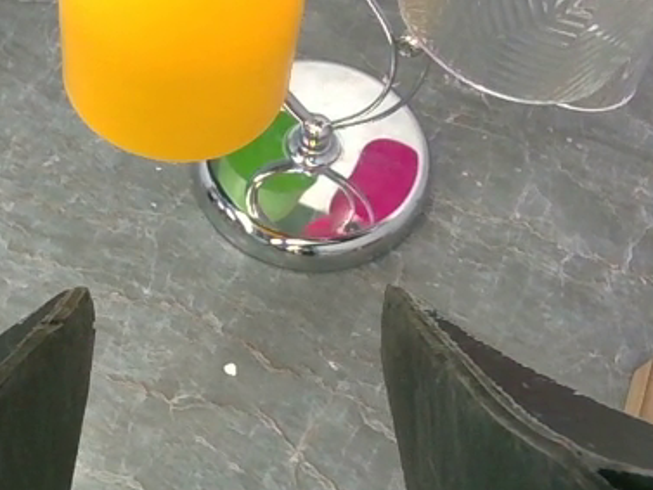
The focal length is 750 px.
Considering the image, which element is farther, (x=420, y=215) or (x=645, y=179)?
(x=645, y=179)

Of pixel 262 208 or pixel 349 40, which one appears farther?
pixel 349 40

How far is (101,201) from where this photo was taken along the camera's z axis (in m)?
0.44

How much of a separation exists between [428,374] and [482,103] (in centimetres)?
42.1

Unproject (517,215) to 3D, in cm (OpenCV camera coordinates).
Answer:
(11.4, -1.8, 47.0)

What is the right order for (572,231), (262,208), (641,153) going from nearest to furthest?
(262,208) < (572,231) < (641,153)

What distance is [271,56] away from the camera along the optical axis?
0.23 metres

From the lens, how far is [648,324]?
1.464ft

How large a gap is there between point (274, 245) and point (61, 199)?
13.3cm

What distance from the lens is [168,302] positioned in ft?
1.37

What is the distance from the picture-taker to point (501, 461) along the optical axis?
84 mm

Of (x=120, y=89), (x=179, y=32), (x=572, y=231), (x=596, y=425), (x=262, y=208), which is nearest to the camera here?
(x=596, y=425)

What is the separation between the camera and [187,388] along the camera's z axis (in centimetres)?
39.5

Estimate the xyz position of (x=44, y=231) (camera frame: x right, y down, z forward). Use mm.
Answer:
(-167, -8, 427)

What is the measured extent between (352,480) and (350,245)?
127mm

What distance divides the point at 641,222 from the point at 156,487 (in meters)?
0.33

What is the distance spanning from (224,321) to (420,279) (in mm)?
116

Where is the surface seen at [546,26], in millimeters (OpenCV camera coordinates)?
(53, -54, 188)

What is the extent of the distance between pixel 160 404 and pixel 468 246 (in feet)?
0.66

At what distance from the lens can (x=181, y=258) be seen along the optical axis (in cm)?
43.0

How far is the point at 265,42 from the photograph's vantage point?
8.73 inches

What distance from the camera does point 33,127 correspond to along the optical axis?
46.0 centimetres
